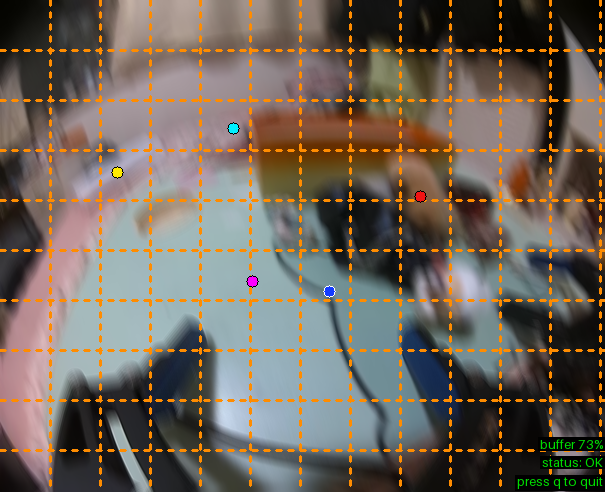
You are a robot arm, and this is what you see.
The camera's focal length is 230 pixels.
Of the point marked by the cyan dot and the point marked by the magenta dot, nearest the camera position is the point marked by the magenta dot.
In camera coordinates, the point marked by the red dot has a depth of 12.3 centimeters.
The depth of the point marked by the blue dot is 14.0 centimeters.
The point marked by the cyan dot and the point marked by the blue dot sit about 114.8 centimeters from each other.
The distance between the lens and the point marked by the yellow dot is 76.8 centimeters.
